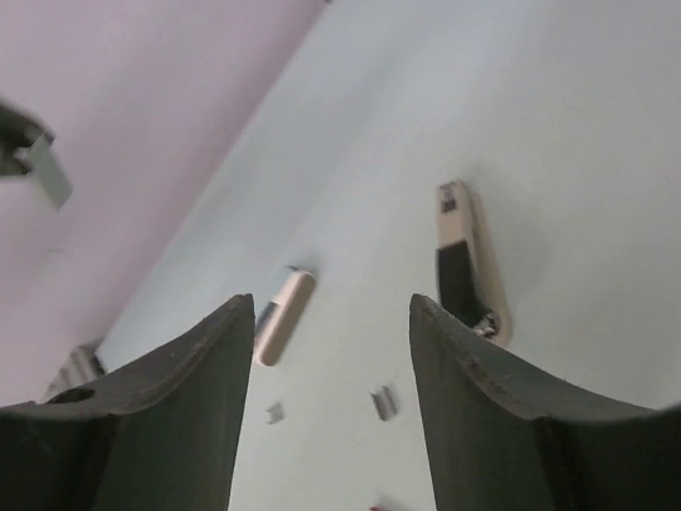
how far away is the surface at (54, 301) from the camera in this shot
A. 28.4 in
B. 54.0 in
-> A. 28.4 in
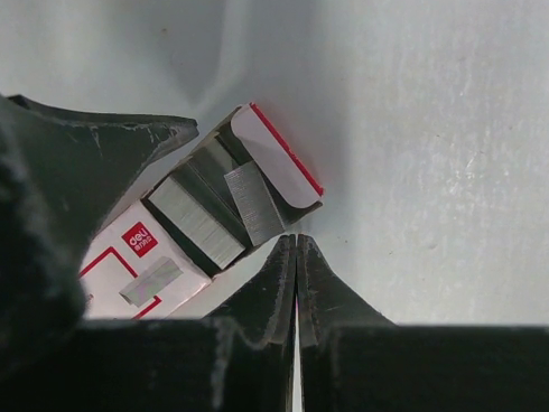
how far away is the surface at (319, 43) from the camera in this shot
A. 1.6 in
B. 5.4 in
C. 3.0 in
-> B. 5.4 in
